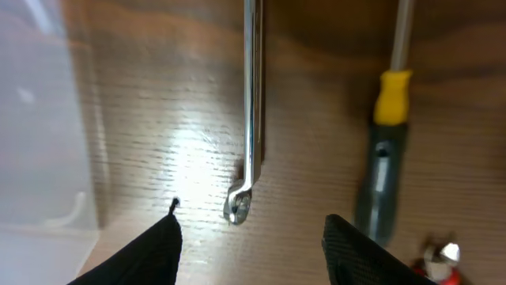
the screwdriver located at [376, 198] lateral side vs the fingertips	right
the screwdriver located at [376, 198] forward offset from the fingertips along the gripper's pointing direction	4 centimetres
